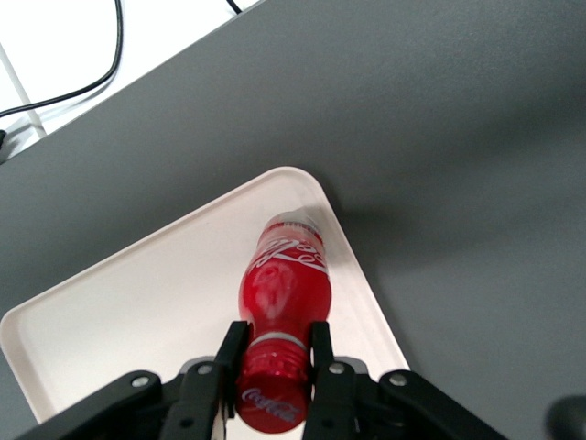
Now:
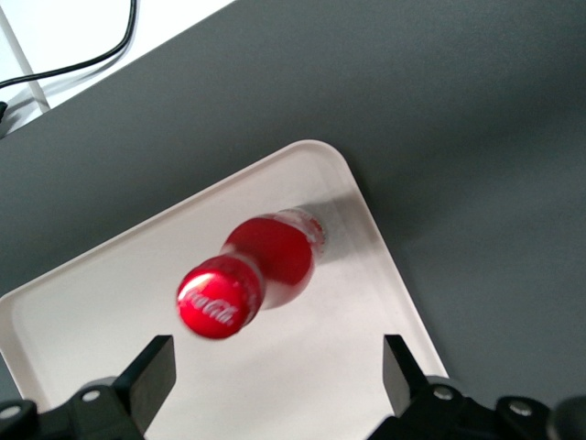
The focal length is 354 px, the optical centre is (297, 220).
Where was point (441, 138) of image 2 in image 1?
[415, 163]
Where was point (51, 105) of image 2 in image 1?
[47, 131]
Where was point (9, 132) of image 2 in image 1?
[10, 157]
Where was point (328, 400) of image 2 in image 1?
hidden
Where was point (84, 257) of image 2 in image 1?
[81, 275]
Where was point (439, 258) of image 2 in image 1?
[413, 279]
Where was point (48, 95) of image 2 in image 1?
[44, 121]
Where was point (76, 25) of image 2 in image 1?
[67, 55]
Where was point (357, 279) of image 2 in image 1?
[335, 297]
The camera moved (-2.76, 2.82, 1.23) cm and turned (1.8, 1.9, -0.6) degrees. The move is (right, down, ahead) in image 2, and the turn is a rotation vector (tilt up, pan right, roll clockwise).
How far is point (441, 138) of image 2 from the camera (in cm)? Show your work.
In image 1: (415, 163)
Lens distortion: small
Without the rotation = (415, 163) rotated by (-1.8, -1.9, 0.6) degrees = (402, 176)
Parallax in x = 402 − 441 = -39 px
Pixels from centre = 402 − 297 = 105 px
Depth = (focal length × move right − pixels from centre × move ahead) / parallax = (354 × (-2.76) − 105 × 1.23) / (-39) = (-977.04 − 129.15) / (-39) = -1106.19 / (-39) = 28.4 cm
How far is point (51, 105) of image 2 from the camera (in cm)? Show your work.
In image 1: (47, 131)
Lens distortion: small
Without the rotation = (47, 131) rotated by (-1.8, -1.9, 0.6) degrees = (32, 138)
Parallax in y = 138 − 105 = 33 px
Pixels from centre = 138 − 220 = -82 px
Depth = (focal length × move down − pixels from centre × move ahead) / parallax = (354 × 2.82 − (-82) × 1.23) / 33 = (998.28 − (-100.86)) / 33 = 1099.14 / 33 = 33.3 cm
